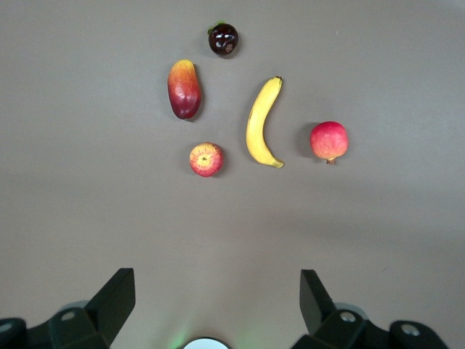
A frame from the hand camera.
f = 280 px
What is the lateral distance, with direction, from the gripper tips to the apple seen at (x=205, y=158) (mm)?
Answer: Left: 50 millimetres.
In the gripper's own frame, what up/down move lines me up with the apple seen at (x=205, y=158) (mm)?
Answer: Up: 65 millimetres.
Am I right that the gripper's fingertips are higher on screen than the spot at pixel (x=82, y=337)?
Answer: Yes.
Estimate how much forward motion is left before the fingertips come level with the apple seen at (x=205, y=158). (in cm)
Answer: 42.7 centimetres.
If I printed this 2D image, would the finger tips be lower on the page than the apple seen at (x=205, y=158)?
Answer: Yes.
